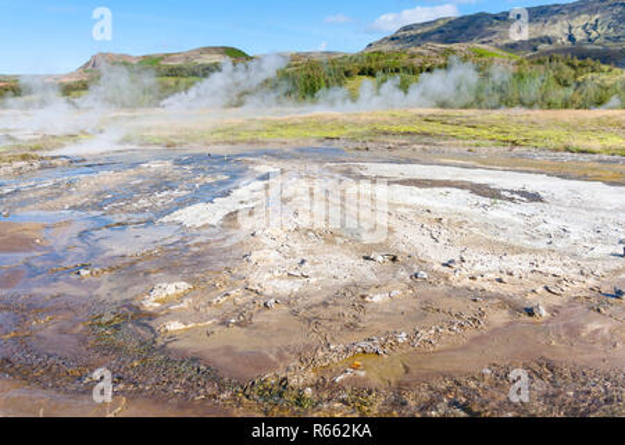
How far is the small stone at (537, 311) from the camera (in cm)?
438.7
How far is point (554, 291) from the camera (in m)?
4.871
